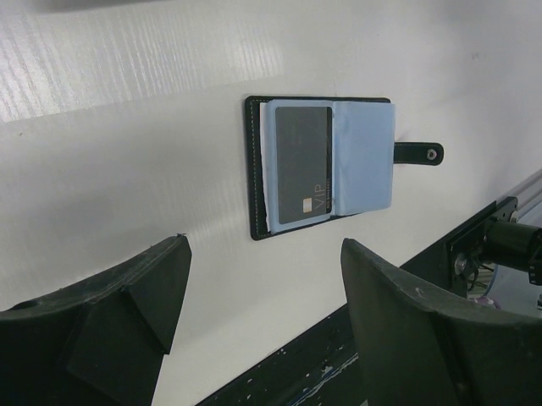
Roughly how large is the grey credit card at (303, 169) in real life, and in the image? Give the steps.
Physical size ≈ 8.5 cm
Opposite edges: (303, 107), (303, 218)
Size in pixels = 218 − 107 = 111 px
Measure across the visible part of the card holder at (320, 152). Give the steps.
Physical size ≈ 9.8 cm
Opposite edges: (342, 98), (347, 215)
Size in pixels = √((347 − 342)² + (215 − 98)²) = 117 px
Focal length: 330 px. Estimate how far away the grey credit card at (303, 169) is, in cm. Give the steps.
Depth = focal length × physical size / size in pixels = 330 × 8.5 / 111 = 25.3 cm
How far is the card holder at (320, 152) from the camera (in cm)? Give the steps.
Depth = focal length × physical size / size in pixels = 330 × 9.8 / 117 = 27.6 cm
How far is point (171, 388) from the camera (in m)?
0.233
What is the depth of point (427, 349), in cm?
6.2
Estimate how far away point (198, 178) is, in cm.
21.8
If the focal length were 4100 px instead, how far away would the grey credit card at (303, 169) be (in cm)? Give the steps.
Depth = focal length × physical size / size in pixels = 4100 × 8.5 / 111 = 314.0 cm
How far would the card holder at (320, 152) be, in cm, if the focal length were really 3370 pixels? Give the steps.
Depth = focal length × physical size / size in pixels = 3370 × 9.8 / 117 = 282.3 cm
